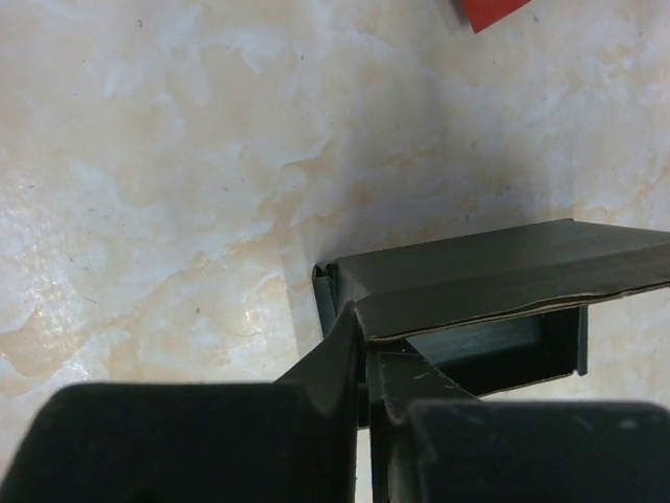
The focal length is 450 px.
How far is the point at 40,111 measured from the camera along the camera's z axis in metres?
0.186

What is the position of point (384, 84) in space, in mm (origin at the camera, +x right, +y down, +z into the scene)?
(23, -78, 210)

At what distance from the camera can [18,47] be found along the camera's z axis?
0.179 meters

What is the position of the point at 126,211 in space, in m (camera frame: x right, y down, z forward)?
(-0.090, -0.017, 0.201)

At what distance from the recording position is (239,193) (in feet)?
0.685

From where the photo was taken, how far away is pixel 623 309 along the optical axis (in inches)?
10.79

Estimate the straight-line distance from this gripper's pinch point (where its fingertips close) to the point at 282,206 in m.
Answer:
0.084

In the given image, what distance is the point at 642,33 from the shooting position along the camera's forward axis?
0.230 metres

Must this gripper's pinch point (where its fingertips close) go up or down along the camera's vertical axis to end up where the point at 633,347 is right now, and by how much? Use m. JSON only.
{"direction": "down", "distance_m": 0.044}

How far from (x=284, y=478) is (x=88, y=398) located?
0.016m

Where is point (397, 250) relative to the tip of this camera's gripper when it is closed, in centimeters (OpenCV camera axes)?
(2.0, -2.0, 7.3)

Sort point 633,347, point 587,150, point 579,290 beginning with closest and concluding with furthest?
point 579,290 → point 587,150 → point 633,347

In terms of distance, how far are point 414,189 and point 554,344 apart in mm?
117

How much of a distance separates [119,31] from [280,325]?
0.472 ft

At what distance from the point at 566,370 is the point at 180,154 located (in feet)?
0.726

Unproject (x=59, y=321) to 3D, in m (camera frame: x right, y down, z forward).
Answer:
(-0.121, 0.031, 0.207)

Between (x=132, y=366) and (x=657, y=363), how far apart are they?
32.6 centimetres

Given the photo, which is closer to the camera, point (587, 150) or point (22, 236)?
point (22, 236)

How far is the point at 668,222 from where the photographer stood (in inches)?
10.43

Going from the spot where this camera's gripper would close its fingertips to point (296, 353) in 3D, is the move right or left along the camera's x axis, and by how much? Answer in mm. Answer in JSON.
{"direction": "left", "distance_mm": 30}

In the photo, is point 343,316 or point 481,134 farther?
point 481,134

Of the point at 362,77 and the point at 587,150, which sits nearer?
the point at 362,77

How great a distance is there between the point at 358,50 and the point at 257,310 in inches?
5.14

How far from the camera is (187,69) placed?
0.630ft

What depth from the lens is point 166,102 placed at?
0.635 feet

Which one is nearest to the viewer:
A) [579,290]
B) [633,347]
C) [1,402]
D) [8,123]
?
[579,290]

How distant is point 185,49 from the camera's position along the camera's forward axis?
190 millimetres
